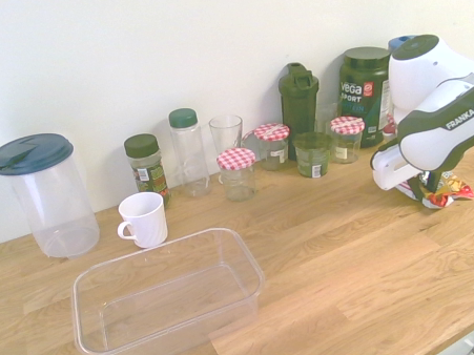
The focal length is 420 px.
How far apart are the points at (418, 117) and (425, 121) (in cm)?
1.5
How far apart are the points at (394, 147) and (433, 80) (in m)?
0.148
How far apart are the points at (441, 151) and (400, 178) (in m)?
0.223
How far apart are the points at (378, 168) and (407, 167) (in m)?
0.056
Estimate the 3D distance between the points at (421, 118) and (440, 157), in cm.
5.7
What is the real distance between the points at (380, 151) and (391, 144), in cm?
2.2
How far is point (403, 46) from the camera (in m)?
0.619
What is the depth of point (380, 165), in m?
0.734
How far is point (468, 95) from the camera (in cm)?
47.5
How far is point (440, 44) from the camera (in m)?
0.587
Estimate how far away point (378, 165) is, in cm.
73.9
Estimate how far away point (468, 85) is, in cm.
56.3
